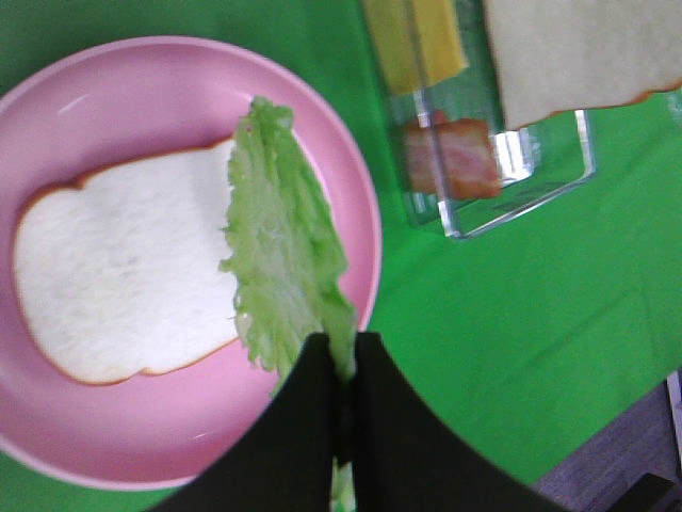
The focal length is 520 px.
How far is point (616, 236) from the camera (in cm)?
45.9
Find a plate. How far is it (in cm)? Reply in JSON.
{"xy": [131, 98], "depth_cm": 25.2}
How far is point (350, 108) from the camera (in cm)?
32.5
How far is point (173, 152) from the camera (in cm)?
25.7
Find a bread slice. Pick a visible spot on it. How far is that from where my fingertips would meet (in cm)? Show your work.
Where the fingertips would meet: pixel (338, 371), depth: about 12.1 cm
Bread slice: pixel (124, 292), depth: about 24.1 cm
Forward = object depth - fingertip depth = 24.1 - 12.1 = 12.0 cm
Right of the fingertips: about -9.8 cm
Down from the fingertips: about -0.4 cm
Total distance = sqrt(forward^2 + right^2 + down^2) = sqrt(12.0^2 + (-9.8)^2 + (-0.4)^2) = 15.5 cm
